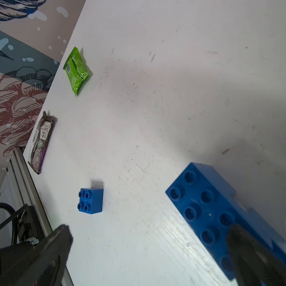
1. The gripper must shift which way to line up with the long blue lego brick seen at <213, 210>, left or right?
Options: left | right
right
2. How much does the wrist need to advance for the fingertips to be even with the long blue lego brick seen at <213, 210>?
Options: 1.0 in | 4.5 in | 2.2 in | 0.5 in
0.5 in
